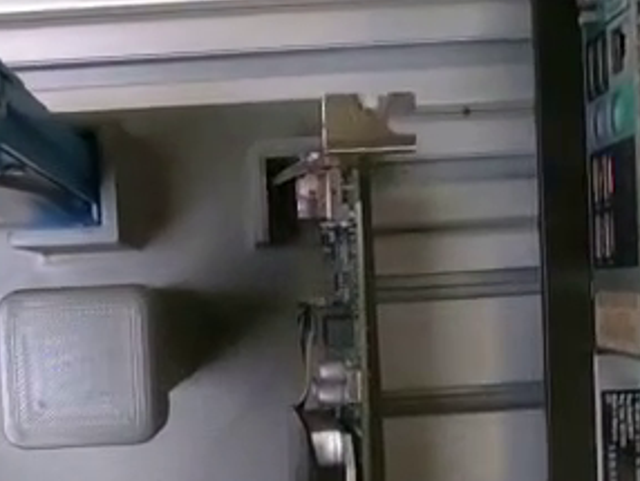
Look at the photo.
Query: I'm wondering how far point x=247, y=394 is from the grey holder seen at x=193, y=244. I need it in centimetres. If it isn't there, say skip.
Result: 5.3
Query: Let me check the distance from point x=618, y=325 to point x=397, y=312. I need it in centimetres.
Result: 7.2
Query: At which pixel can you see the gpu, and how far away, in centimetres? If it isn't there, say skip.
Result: x=341, y=435, 22.2 cm
